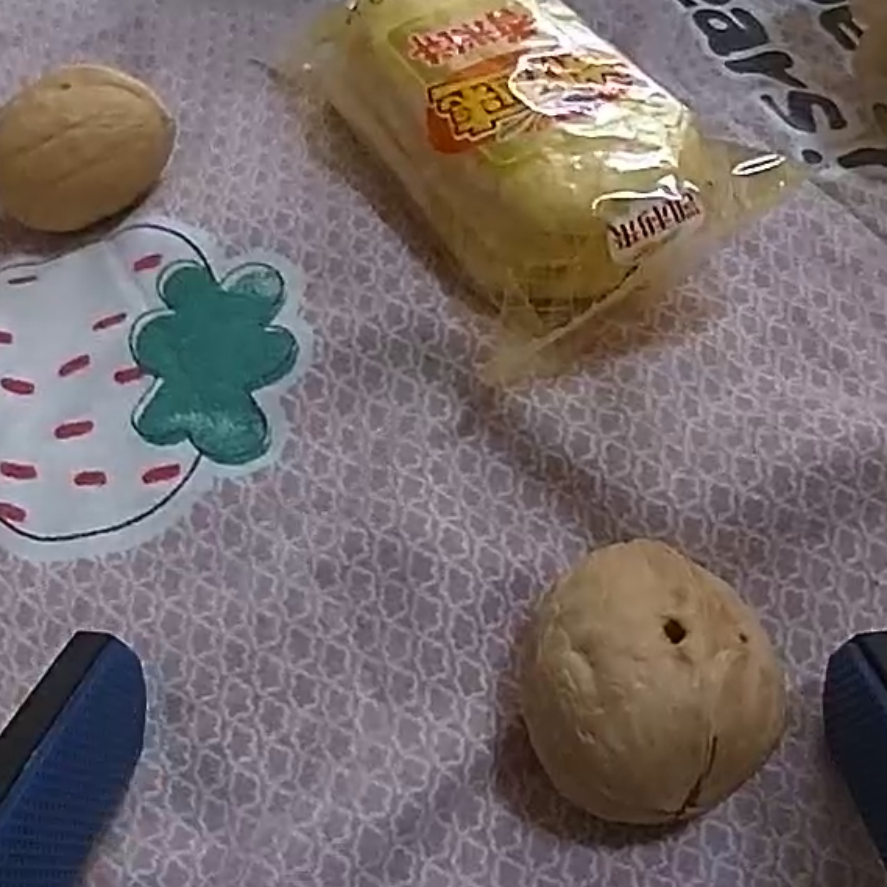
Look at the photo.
Do you see a walnut anywhere? (yes/no)
=> Yes.
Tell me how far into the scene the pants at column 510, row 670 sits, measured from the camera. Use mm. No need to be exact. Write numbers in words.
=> No pants visible.
Where in the image can you see a yellow cracker pack?
=> column 541, row 125
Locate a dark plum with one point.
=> Dark plum not visible.
